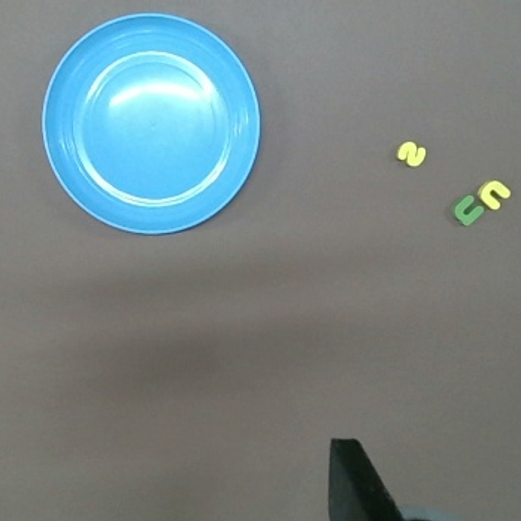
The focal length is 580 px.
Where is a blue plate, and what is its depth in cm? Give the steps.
Location: (151, 106)
Opposite edges: (150, 14), (150, 233)
Size in the image = 233 - 14 = 219 px
Real size ≈ 19.9 cm
Depth = focal length * real size / size in the image = 580 * 19.9 / 219 = 52.7 cm
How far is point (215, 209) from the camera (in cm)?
54.0
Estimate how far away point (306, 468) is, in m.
0.60
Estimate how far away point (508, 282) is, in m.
0.57
